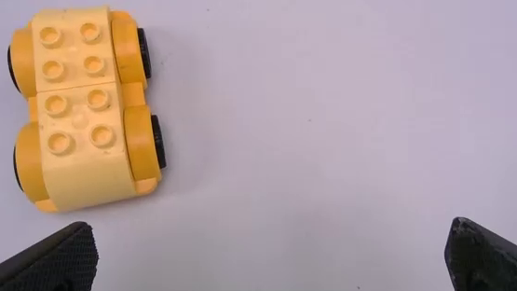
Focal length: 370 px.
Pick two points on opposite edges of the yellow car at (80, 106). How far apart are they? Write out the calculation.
Real span: about 8.9 cm
Edges: (65, 9), (96, 206)
Apparent span = sqrt((96 - 65)^2 + (206 - 9)^2) = 199 px
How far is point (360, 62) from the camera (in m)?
0.23
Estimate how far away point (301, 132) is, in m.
0.21
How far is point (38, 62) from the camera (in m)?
0.15
